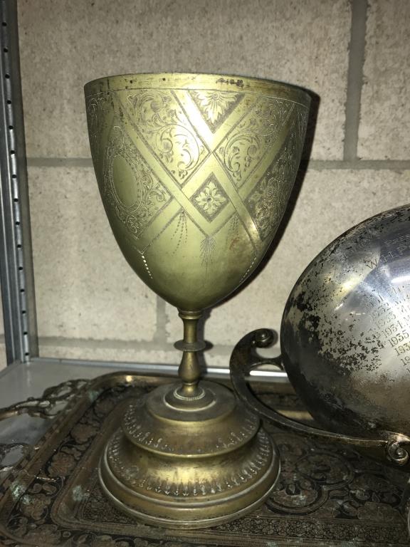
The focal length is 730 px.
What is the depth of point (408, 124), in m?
0.491
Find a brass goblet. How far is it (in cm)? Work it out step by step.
Pixel: (192, 258)
Opposite edges: (188, 525), (196, 77)
Apparent size = sqrt((196 - 188)^2 + (525 - 77)^2) = 448 px
Physical size: about 23.2 cm
Distance from the camera = focal length * physical size / apparent size = 730 * 23.2 / 448 = 37.8 cm
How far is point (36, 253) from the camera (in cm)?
55.4
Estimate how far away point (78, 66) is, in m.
0.507
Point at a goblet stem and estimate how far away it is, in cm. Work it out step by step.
Pixel: (190, 355)
Opposite edges: (189, 397), (191, 311)
Apparent size = sqrt((191 - 189)^2 + (397 - 311)^2) = 86 px
Physical size: about 5.1 cm
Distance from the camera = focal length * physical size / apparent size = 730 * 5.1 / 86 = 43.3 cm
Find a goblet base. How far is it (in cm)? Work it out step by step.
Pixel: (188, 459)
Opposite edges: (100, 464), (277, 454)
Apparent size = sqrt((277 - 100)^2 + (464 - 454)^2) = 177 px
Physical size: about 9.7 cm
Distance from the camera = focal length * physical size / apparent size = 730 * 9.7 / 177 = 40.0 cm
